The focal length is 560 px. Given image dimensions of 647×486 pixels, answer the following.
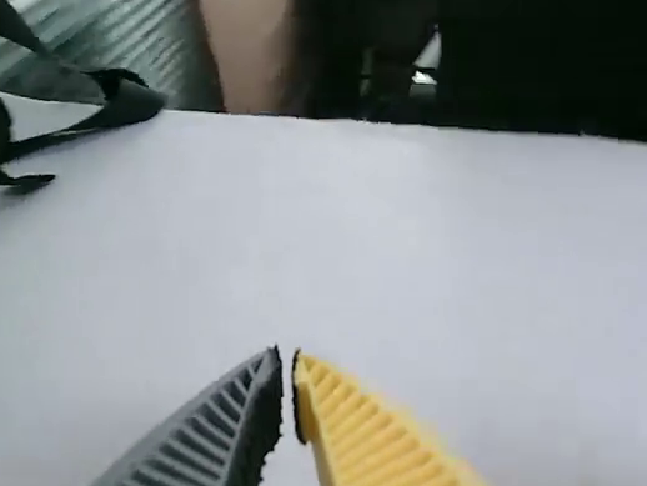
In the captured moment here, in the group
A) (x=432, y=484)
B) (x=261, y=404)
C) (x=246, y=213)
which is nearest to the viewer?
(x=432, y=484)

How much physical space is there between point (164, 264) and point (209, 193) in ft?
0.210

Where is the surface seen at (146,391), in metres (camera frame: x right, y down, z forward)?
(-0.083, 0.070, 0.262)

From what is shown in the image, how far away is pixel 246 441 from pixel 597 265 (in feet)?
0.786

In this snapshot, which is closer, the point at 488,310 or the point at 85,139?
the point at 488,310

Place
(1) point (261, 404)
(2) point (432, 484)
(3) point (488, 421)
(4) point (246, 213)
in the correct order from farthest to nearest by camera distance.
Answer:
(4) point (246, 213) > (3) point (488, 421) > (1) point (261, 404) > (2) point (432, 484)

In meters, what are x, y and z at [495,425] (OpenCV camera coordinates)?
(0.071, 0.075, 0.232)

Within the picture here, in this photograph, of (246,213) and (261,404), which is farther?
(246,213)

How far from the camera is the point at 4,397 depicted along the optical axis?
0.268 m

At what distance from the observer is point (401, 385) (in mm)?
250

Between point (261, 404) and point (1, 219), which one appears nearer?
point (261, 404)

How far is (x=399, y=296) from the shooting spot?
0.286 m

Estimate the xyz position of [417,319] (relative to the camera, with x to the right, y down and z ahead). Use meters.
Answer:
(0.046, 0.037, 0.276)

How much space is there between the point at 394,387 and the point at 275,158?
0.193 m

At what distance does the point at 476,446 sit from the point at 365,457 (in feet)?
0.501

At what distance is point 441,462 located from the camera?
0.090m

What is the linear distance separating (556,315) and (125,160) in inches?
11.79

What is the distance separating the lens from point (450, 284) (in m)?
0.288

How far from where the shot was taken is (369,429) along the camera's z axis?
98mm

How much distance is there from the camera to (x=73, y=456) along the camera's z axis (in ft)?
0.794

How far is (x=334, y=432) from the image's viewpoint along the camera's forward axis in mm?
99

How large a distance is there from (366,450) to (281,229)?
244 mm

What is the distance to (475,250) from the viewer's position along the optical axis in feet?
0.994
